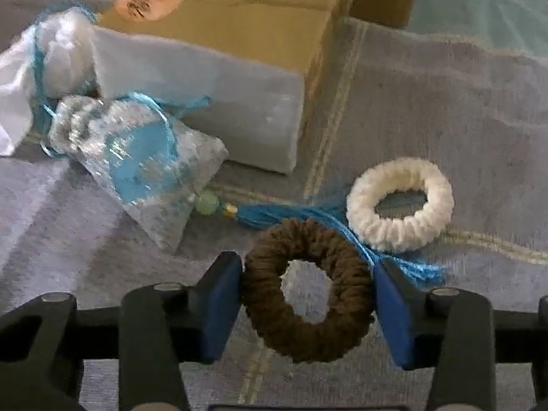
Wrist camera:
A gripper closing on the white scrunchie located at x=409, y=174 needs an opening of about 0.045 meters.
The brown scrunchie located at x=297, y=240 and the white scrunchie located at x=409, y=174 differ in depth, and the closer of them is the brown scrunchie.
